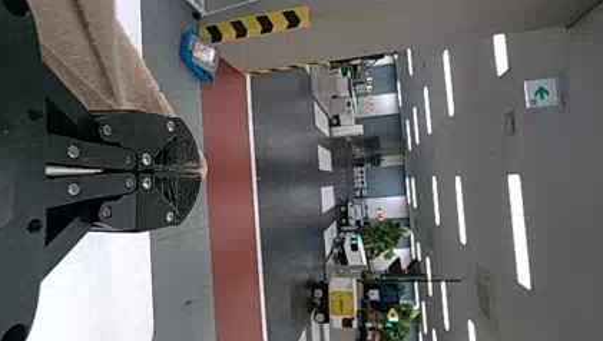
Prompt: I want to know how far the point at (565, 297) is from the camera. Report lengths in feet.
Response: ~8.9 ft

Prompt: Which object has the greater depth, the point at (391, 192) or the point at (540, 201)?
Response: the point at (391, 192)

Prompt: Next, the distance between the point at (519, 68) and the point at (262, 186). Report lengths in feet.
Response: ~9.7 ft

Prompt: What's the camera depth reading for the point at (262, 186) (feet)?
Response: ~11.0 ft

